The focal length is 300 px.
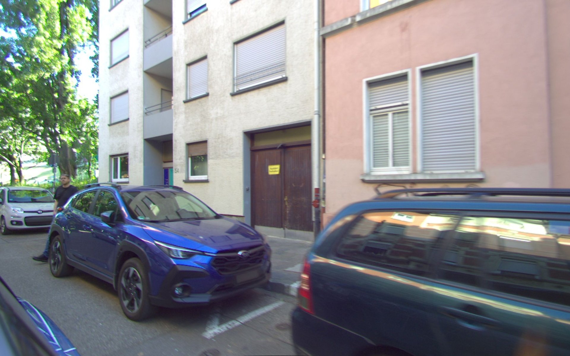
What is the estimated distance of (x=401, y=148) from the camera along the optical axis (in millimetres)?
5886

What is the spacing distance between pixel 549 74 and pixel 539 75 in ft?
0.39

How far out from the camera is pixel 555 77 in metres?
4.40

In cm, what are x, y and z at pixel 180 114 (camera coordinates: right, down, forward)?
(-359, -216, 1059)

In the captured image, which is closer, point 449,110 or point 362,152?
point 449,110

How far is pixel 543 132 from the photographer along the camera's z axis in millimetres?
4387

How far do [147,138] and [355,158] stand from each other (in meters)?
9.58

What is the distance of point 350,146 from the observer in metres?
6.27

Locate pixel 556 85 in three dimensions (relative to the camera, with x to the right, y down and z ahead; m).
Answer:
(4.10, -1.32, 4.40)

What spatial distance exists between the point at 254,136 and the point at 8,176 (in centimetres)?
4416

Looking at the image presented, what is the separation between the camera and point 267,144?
328 inches

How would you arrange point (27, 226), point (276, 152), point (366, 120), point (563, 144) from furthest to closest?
point (27, 226) → point (276, 152) → point (366, 120) → point (563, 144)

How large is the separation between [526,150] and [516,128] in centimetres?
35

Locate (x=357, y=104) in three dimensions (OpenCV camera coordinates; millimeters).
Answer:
(1605, -1481, 6208)

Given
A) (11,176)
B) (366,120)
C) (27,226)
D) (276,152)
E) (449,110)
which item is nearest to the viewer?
(449,110)

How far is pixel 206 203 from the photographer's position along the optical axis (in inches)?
197

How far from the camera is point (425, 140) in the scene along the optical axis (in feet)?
18.0

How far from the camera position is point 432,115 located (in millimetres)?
5452

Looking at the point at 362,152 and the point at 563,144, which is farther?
the point at 362,152

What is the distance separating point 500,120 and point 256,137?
231 inches

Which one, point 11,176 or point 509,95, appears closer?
point 509,95

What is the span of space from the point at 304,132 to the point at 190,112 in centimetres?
468

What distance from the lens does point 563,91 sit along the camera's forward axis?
438 cm
